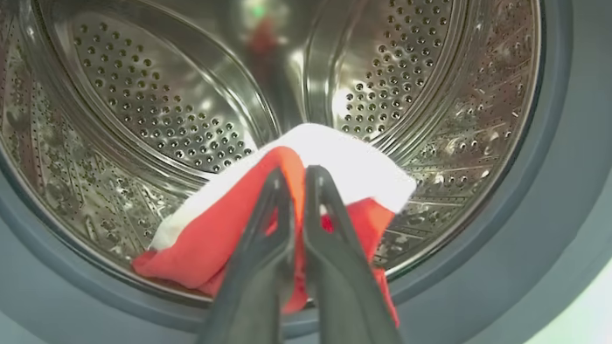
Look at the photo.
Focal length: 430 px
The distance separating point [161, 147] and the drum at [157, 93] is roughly 7.1cm.
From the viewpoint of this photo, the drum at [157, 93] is 50.8cm away.
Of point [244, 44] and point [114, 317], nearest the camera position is point [114, 317].
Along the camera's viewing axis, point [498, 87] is 43.6cm out.
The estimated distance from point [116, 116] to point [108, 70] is 5.8cm.
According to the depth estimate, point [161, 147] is 53.9cm from the camera.
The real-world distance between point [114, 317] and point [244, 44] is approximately 31.9cm.
